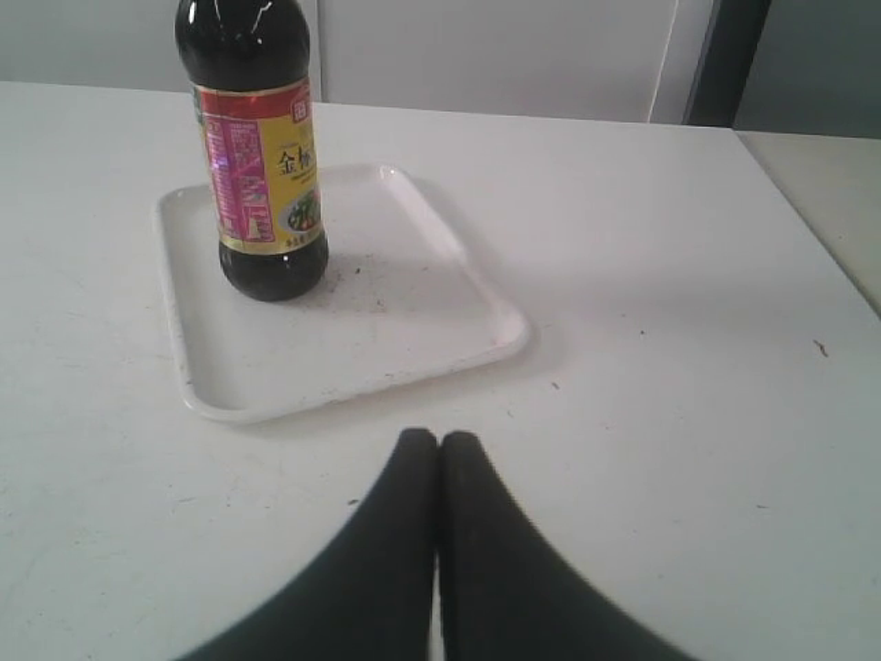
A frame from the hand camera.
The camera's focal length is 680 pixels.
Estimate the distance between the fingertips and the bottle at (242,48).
26.6 centimeters
